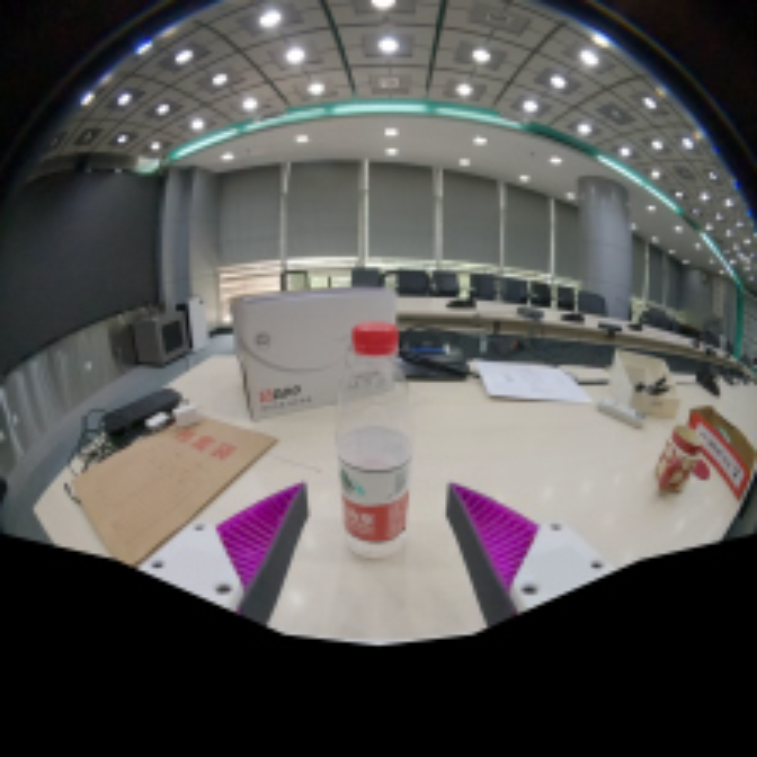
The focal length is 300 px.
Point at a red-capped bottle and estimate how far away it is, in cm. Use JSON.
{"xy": [373, 424], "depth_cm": 20.7}
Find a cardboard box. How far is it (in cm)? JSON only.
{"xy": [630, 370], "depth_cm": 57.5}
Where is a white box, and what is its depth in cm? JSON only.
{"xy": [288, 346], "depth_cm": 50.5}
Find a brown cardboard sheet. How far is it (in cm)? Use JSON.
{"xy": [143, 474], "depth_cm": 32.5}
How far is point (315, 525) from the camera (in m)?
0.30
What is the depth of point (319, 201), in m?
4.35
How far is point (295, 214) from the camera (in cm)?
437.9
